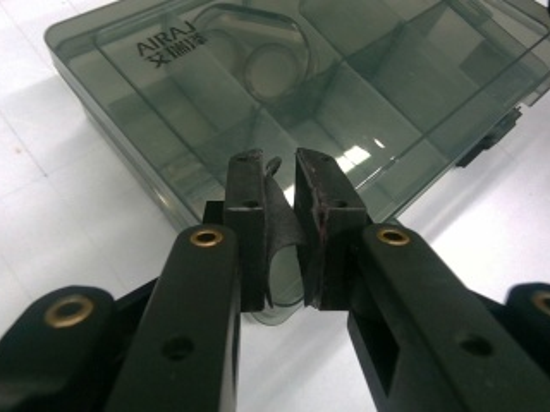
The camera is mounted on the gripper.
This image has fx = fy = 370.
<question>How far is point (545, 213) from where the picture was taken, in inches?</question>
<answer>8.4</answer>
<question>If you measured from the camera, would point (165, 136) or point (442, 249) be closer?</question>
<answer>point (165, 136)</answer>
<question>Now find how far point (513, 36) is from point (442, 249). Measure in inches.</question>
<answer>4.5</answer>
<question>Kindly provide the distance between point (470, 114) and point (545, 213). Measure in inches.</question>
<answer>3.6</answer>
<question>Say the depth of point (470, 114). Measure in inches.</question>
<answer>6.6</answer>
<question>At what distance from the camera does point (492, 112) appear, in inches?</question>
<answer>6.7</answer>
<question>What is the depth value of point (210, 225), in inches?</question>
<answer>3.2</answer>
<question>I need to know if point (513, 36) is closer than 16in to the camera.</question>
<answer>yes</answer>
